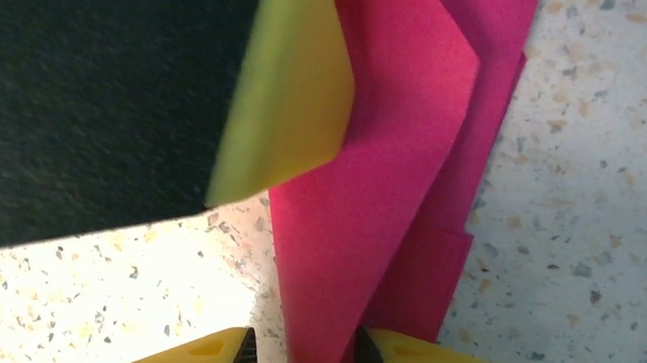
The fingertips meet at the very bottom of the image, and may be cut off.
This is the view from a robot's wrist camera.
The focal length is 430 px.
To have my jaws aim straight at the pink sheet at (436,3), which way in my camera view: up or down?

up

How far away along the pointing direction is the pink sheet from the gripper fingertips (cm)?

approximately 2.1cm

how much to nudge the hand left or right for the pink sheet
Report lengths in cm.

right 2.5cm

